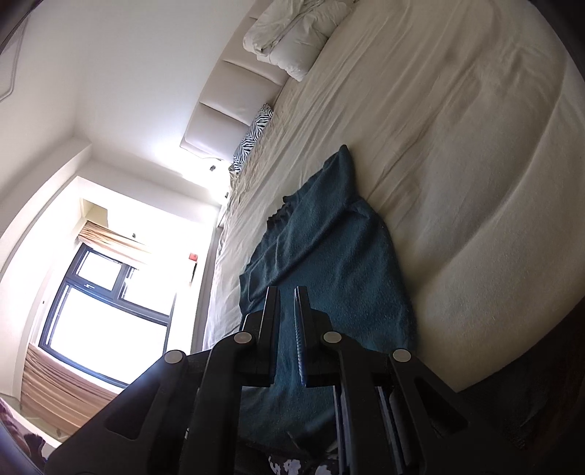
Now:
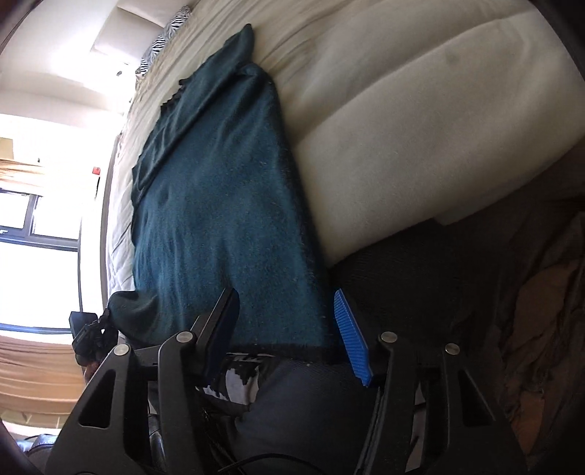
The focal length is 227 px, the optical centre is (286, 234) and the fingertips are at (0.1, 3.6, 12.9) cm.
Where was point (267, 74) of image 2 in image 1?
[378, 215]
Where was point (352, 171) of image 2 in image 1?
[460, 334]
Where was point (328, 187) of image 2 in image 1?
[441, 346]
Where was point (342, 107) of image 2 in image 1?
[451, 262]
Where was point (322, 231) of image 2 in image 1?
[439, 375]
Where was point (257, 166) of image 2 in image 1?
[382, 318]
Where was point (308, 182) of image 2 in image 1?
[425, 338]
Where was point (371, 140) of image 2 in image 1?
[475, 306]
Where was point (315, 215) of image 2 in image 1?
[430, 367]
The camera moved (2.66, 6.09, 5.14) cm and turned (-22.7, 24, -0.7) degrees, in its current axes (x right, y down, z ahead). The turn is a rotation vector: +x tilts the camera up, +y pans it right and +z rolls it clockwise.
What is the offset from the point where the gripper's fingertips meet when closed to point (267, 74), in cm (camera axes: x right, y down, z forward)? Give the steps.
Match in image 1: (378, 215)
Lens distortion: too large to triangulate
Depth by eye ≈ 23.6 cm
Right of the camera ≈ -2.4 cm
Down from the camera ≈ -20.4 cm
From the fingertips = (right, down, depth) - fingertips = (-2.4, -20.4, 23.6) - (0.1, 3.6, 12.9) = (-2.5, -24.0, 10.7) cm
Is that point where the fingertips would close? no
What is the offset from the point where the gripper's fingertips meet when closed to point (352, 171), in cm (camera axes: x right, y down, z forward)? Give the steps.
Match in image 1: (460, 334)
Lens distortion: too large to triangulate
Depth by eye ≈ 15.4 cm
Right of the camera ≈ 4.8 cm
Down from the camera ≈ -4.5 cm
From the fingertips = (right, down, depth) - fingertips = (4.8, -4.5, 15.4) - (0.1, 3.6, 12.9) = (4.7, -8.1, 2.5) cm
Is that point where the fingertips would close? no
